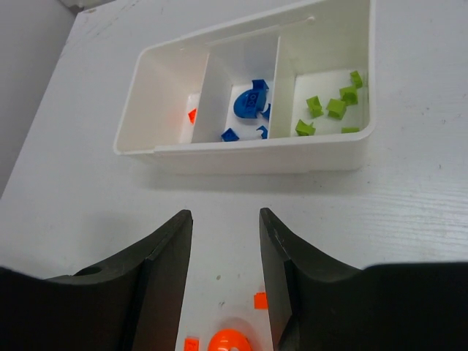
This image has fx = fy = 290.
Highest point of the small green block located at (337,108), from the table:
0.02 metres
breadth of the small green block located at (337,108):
0.02 metres
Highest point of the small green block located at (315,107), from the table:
0.02 metres
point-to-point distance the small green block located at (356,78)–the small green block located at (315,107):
0.05 metres
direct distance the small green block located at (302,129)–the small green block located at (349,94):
0.06 metres
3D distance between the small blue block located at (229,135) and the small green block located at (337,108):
0.13 metres
